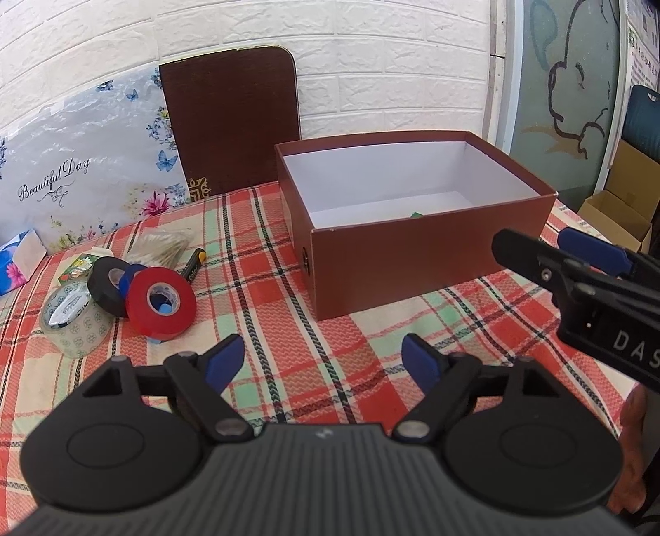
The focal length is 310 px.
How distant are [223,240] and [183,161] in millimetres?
176

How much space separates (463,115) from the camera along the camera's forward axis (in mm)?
602

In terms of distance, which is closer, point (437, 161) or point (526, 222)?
point (526, 222)

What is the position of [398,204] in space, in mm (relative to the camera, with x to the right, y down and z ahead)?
(110, -90, 428)

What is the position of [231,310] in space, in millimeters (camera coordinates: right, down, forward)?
(-92, 44, 301)

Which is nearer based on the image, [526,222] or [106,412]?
[106,412]

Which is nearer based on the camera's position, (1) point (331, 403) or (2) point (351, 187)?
(1) point (331, 403)

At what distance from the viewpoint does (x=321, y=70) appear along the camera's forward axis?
45.5 centimetres

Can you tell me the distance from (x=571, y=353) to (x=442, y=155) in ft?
1.035

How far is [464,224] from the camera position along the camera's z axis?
9.56 inches

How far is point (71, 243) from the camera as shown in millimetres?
432

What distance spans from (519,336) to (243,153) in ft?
1.540

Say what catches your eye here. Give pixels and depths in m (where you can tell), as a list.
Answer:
- black tape roll (108,280): 0.271 m
- clear tape roll (71,316)
- brown board (231,124): 0.440 m
- black-and-yellow marker (194,265): 0.342 m
- cardboard carton (619,215)
- red tape roll (160,303): 0.283 m

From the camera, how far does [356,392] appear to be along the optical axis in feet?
0.748

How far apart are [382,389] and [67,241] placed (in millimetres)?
575

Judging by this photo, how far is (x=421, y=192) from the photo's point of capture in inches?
17.31

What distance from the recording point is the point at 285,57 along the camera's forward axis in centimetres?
40.5

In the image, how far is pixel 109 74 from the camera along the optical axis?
325 millimetres
